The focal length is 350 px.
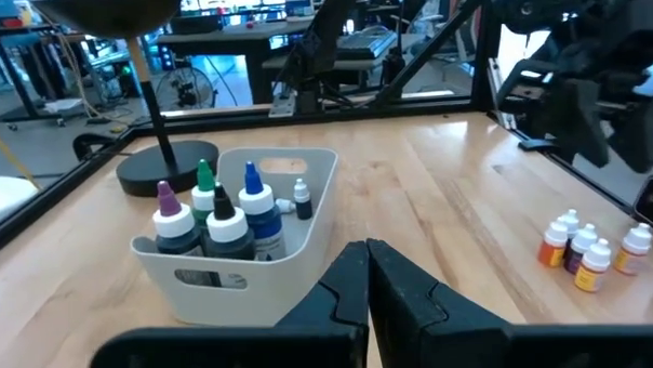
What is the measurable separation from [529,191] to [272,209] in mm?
342

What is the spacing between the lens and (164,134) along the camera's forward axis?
52.6 centimetres

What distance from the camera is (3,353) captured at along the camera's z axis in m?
0.283

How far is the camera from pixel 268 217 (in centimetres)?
28.3

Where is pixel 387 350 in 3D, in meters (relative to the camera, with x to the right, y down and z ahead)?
(0.014, 0.039, 0.082)

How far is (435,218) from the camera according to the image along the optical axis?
0.407 meters

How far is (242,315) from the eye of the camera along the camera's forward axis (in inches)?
10.55

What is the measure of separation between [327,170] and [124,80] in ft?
14.656

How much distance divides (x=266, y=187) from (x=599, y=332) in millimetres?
267

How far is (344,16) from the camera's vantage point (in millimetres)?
617

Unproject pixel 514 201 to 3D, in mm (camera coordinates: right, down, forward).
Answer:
(229, 22, 423)

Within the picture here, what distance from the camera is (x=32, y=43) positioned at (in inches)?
136.19

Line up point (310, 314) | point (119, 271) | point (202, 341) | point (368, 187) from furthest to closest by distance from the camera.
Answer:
point (368, 187)
point (119, 271)
point (310, 314)
point (202, 341)

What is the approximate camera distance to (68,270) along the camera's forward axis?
369 millimetres

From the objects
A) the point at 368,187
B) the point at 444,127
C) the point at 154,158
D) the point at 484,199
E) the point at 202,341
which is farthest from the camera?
the point at 444,127

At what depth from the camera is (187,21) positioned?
1164 mm

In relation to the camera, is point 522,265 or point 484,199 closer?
point 522,265

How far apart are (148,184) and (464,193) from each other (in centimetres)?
42.7

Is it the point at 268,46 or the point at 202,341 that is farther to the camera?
the point at 268,46

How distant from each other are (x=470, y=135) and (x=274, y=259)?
18.20 inches

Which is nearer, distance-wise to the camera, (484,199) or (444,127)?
(484,199)

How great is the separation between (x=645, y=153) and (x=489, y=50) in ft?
1.494

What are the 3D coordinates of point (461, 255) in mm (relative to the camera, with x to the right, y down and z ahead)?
(134, 72, 345)
